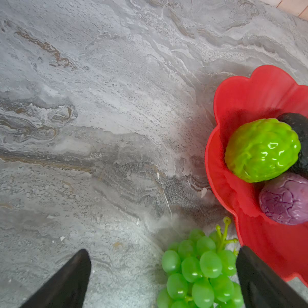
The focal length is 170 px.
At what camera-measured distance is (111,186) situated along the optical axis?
18.9cm

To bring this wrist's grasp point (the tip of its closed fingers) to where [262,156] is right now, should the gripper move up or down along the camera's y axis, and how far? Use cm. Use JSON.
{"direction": "up", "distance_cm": 5.1}

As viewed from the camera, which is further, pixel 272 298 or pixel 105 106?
pixel 105 106

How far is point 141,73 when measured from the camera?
235 mm

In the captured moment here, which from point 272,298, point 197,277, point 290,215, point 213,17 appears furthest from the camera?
point 213,17

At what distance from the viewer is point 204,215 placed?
206mm

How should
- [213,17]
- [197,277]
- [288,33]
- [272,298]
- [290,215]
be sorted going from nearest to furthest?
1. [272,298]
2. [197,277]
3. [290,215]
4. [213,17]
5. [288,33]

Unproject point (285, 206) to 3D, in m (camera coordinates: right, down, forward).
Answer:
(0.149, 0.056, 0.186)

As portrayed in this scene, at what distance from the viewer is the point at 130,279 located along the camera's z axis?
170 millimetres

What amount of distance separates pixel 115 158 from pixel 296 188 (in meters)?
0.206

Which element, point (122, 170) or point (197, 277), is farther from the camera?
point (122, 170)

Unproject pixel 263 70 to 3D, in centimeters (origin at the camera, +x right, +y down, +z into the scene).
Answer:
(14.6, -10.3, 22.5)

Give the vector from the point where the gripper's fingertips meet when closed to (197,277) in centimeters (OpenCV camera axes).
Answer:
(3.2, 4.3, 4.8)

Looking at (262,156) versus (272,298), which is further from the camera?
(262,156)

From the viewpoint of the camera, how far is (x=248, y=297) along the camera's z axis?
7.8cm

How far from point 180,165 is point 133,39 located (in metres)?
0.177

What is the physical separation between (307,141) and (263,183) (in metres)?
0.072

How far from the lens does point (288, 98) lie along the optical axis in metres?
0.246

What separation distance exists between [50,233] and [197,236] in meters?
0.141

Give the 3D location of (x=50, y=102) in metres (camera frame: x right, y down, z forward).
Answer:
(-0.112, -0.052, 0.196)

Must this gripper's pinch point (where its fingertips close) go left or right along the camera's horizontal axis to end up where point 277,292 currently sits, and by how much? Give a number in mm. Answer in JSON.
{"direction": "right", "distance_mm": 41}

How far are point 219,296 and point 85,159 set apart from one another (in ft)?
0.563

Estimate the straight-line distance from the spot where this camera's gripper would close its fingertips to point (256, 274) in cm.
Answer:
4.5

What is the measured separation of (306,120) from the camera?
0.216 metres

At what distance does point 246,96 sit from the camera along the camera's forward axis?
22.9cm

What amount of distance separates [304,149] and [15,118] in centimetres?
33.0

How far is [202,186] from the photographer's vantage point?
8.47 inches
